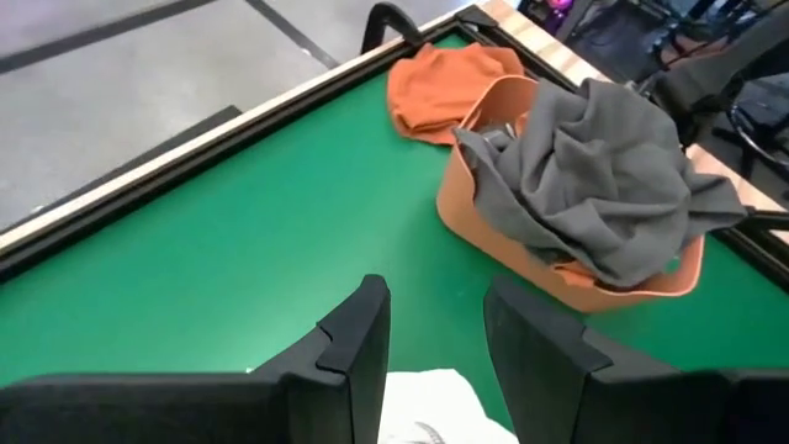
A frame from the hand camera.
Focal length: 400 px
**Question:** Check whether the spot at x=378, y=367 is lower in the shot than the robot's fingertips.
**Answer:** yes

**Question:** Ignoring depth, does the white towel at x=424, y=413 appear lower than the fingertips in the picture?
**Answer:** yes

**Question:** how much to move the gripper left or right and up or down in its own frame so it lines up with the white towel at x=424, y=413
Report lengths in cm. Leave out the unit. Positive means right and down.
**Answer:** (0.8, 16.2)

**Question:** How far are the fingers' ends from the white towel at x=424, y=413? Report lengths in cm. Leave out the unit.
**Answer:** 20.1

